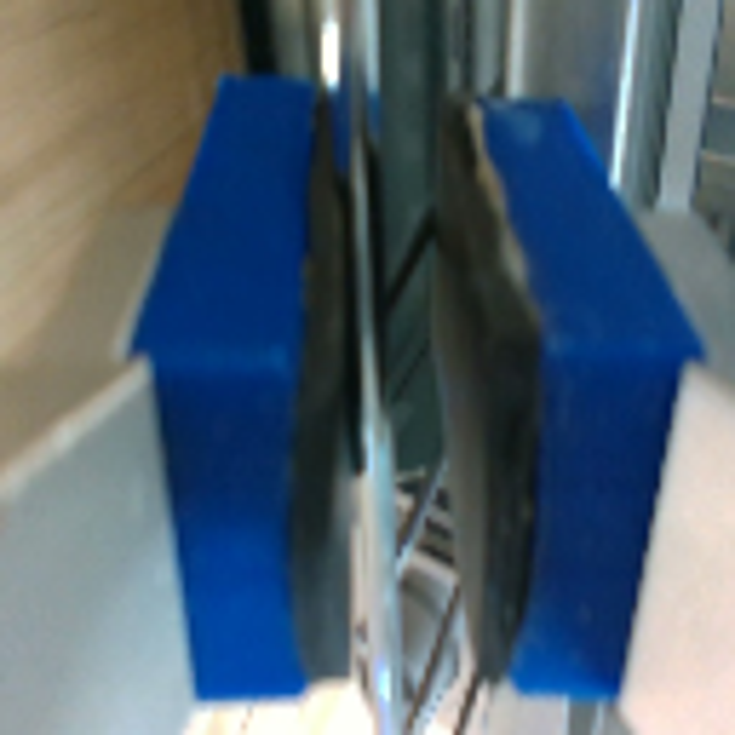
Q1. The point at column 152, row 146 to the point at column 25, row 215, how far, in cm?
A1. 3.6 cm

Q2. The point at column 410, row 358 to the point at column 8, row 301, how far, in cm?
A2. 16.9 cm

Q3. The point at column 404, row 485 to the point at column 140, row 163, how far, in cm?
A3. 12.8 cm

Q4. Find the depth of the point at column 25, row 215. In cm, please.
A4. 14.8 cm

Q5. Work out how far the point at column 152, row 146 is from the camera's viewpoint. In cm, please.
A5. 17.4 cm

Q6. Give the depth of the point at column 404, row 485 relative to the camera. In cm, please.
A6. 25.6 cm

